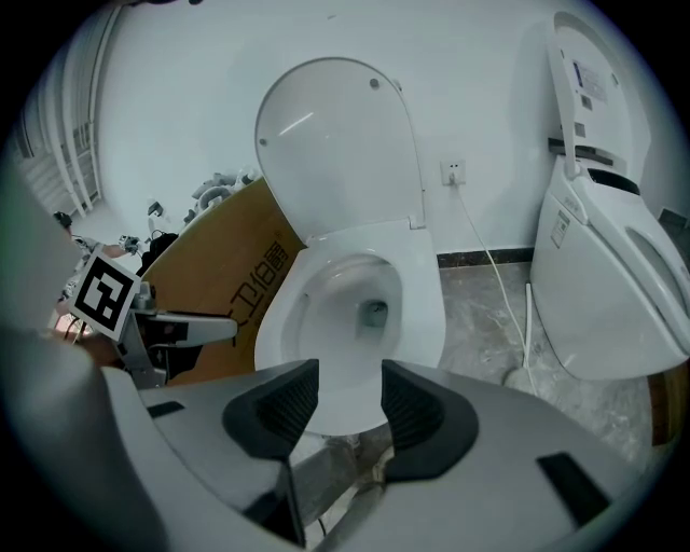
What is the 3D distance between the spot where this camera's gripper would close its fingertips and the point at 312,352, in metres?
0.309

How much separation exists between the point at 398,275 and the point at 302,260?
25.8 centimetres

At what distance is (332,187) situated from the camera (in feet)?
1.149

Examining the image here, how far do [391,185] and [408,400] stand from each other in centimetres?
36.1

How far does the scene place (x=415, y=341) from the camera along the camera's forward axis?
0.670 feet

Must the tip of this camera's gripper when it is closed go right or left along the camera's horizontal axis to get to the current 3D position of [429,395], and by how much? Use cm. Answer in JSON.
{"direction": "right", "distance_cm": 4.4}

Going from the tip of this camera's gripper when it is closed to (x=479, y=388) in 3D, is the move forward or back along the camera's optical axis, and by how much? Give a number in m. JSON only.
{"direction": "back", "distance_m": 0.054}

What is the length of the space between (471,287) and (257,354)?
2.637 ft

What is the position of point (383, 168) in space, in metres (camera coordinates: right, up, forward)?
(0.074, 0.226, 0.291)

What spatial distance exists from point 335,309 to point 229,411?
17.47 inches

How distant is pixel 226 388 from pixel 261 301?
0.448 metres

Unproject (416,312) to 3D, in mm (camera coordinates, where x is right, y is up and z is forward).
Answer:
(105, -50, 230)

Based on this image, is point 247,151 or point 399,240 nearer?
point 399,240

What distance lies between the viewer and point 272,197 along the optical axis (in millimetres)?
498

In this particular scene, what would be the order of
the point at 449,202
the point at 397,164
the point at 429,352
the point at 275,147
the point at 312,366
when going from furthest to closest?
the point at 449,202
the point at 275,147
the point at 397,164
the point at 429,352
the point at 312,366

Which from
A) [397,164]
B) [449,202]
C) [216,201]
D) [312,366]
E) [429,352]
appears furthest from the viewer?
[449,202]

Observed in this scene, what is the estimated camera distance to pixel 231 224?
370mm

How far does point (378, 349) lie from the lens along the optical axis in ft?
1.312

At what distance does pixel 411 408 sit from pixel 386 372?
0.028 m

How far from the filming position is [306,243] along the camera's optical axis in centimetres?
46.5

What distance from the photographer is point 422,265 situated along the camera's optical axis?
0.909 feet

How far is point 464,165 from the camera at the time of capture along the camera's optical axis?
0.401 metres

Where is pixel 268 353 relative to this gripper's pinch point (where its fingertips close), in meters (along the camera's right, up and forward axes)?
(-0.143, -0.090, 0.174)

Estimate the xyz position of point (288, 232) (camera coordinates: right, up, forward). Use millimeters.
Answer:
(-215, 171, 565)

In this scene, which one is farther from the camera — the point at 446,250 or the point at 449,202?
the point at 446,250

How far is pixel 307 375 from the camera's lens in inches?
3.50

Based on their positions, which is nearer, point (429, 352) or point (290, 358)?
point (429, 352)
